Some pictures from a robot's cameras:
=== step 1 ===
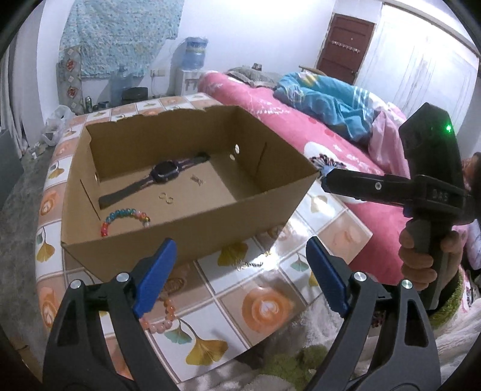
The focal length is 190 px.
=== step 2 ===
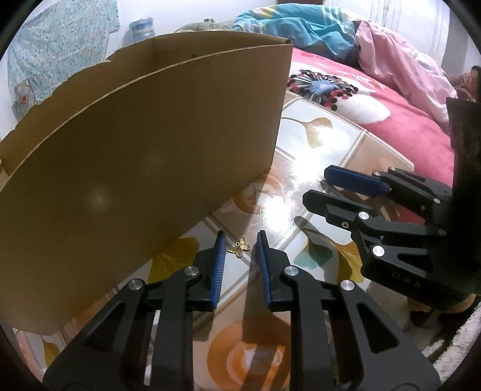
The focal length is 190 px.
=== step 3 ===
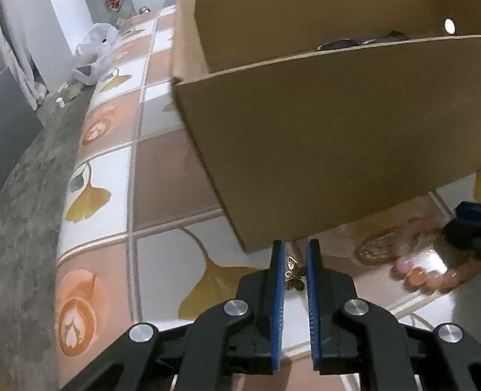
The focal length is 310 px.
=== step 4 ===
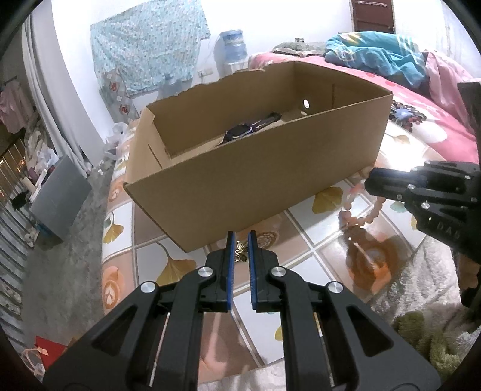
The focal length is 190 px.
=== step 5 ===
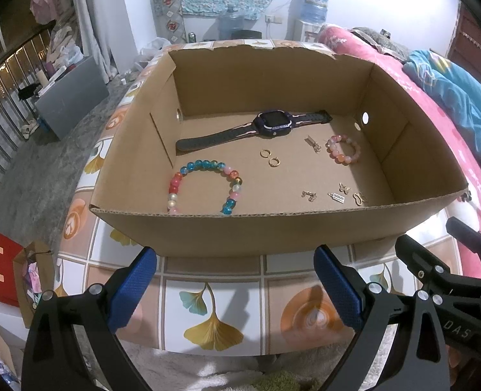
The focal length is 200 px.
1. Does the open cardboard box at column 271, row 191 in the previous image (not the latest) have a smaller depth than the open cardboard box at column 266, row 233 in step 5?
no
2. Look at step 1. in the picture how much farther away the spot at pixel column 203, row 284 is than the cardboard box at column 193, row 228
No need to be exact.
about 47 mm
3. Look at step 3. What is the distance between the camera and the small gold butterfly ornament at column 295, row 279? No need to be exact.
about 159 mm
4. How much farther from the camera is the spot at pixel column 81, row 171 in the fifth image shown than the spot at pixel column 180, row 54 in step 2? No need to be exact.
672 mm
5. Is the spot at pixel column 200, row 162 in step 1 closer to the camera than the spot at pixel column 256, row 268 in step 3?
no
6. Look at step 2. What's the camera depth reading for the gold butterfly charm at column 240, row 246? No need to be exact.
about 127 mm
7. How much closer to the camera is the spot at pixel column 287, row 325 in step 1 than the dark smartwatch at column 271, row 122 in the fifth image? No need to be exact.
62 mm
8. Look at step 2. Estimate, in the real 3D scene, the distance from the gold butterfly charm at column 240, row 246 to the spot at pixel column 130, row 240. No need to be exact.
about 74 mm
